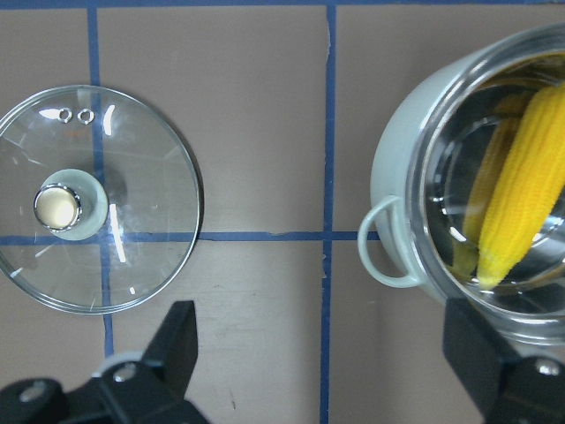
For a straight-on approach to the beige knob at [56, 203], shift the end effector 22.6 cm to the left and 0.1 cm up.
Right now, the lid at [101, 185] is 34.6 cm from the gripper tips.
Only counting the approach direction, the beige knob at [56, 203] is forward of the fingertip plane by 21.1 cm.
